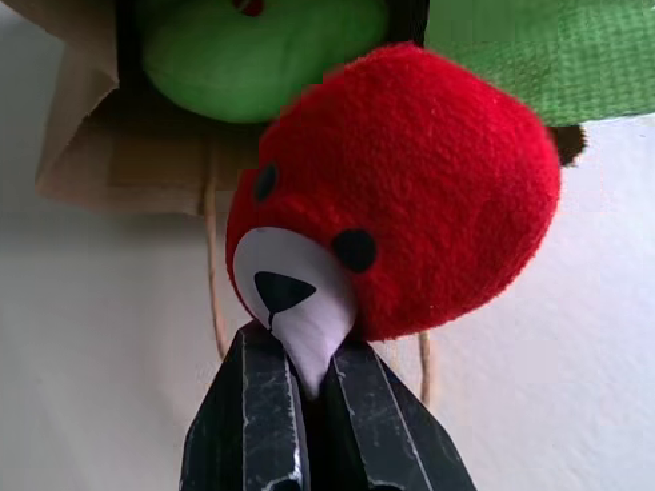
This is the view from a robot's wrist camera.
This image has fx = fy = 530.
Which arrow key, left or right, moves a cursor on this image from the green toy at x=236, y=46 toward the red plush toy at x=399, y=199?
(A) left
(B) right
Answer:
B
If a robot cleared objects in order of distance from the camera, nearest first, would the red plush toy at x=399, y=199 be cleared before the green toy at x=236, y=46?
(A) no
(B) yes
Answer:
B
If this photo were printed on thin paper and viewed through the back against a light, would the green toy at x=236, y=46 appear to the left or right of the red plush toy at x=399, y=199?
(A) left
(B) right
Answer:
B
